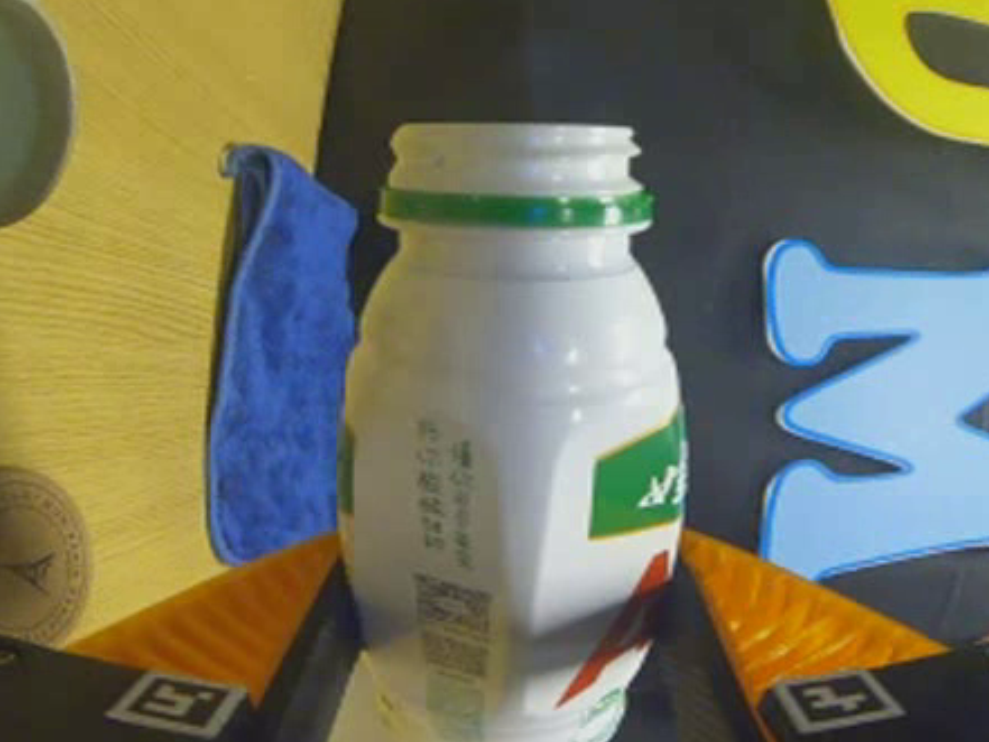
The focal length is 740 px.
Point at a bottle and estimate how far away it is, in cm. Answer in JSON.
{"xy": [512, 433], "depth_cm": 9.4}
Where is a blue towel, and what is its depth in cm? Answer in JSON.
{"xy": [283, 270], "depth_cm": 36.0}
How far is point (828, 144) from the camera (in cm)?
52.1
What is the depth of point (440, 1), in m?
0.59
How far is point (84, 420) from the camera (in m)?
0.22
